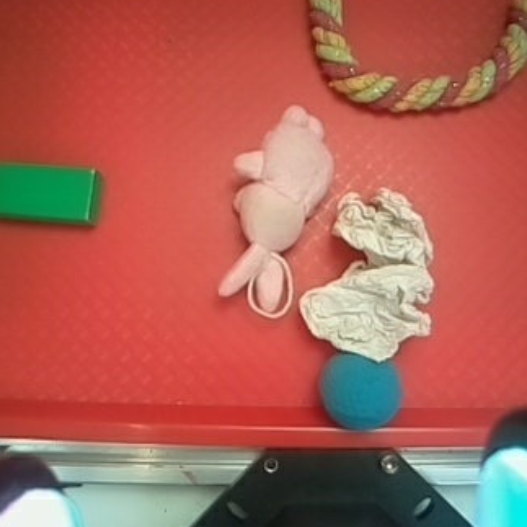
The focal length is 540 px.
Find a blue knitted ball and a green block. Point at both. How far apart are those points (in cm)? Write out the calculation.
Blue knitted ball: pixel (359, 392), depth: about 26.3 cm
Green block: pixel (43, 193), depth: about 28.4 cm
Gap across the image: about 19.3 cm
Depth gap = 28.4 - 26.3 = 2.1 cm
Straight-line distance = sqrt(gap across the image^2 + depth gap^2) = sqrt(19.3^2 + 2.1^2) = 19.4 cm
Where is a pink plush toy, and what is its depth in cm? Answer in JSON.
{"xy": [274, 209], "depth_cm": 26.5}
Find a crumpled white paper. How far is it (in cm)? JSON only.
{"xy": [374, 281], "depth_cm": 26.3}
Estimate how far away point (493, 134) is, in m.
0.298
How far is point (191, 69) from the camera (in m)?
0.301
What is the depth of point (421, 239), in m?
0.268
